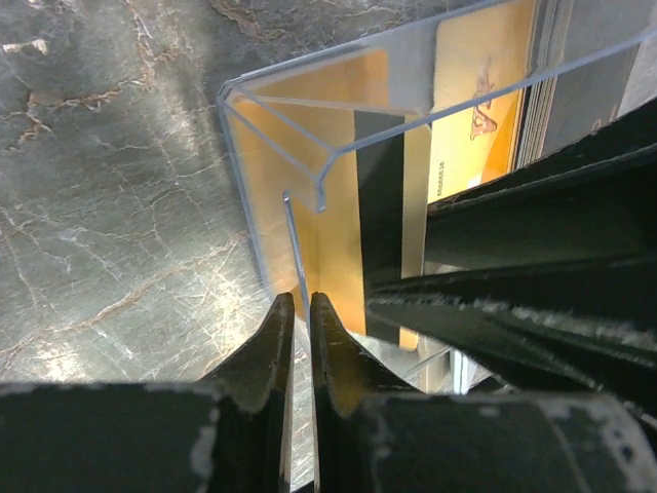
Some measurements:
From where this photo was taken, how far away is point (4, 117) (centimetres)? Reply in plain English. The image puts point (4, 117) at a depth of 10.6 cm.
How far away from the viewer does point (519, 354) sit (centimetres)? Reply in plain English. The image puts point (519, 354) at a depth of 11.3 cm.
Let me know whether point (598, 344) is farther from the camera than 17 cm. nope
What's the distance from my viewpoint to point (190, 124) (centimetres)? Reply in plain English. The depth at point (190, 124) is 13.3 cm.
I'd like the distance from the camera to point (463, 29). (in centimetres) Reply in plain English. Point (463, 29) lies at roughly 16.9 cm from the camera.
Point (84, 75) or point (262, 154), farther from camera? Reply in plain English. For point (84, 75) versus point (262, 154), the deeper object is point (262, 154).
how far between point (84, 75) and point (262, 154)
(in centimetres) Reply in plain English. The straight-line distance between point (84, 75) and point (262, 154) is 5.7 cm.
